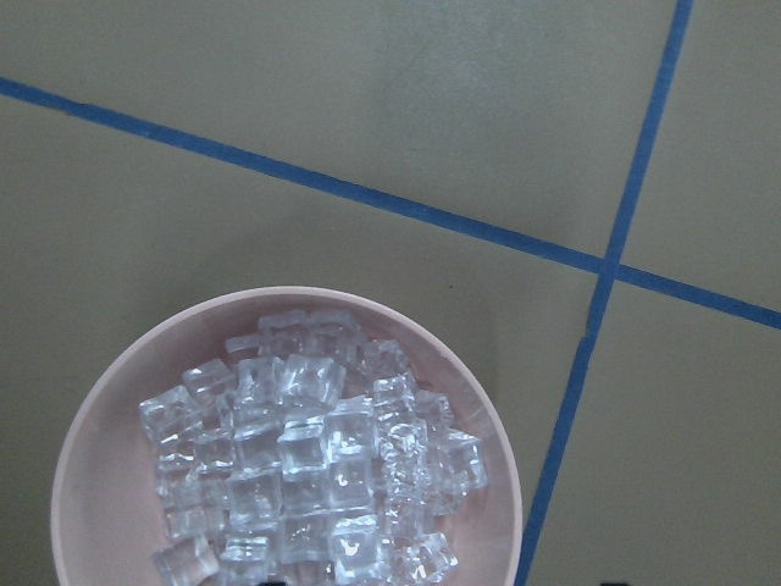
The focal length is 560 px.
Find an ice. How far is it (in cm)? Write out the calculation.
Position in the image: (313, 381)
Opposite edges: (280, 378), (343, 385)
Size in the image = √((343 − 280)² + (385 − 378)²) = 63 px
Actual size ≈ 3.1 cm
Depth = focal length × actual size / size in the image = 560 × 3.1 / 63 = 27.6 cm
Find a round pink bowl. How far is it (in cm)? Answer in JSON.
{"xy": [106, 513], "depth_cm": 27.0}
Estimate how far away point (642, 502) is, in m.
0.35
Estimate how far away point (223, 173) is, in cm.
33.9
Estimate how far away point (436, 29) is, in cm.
34.5
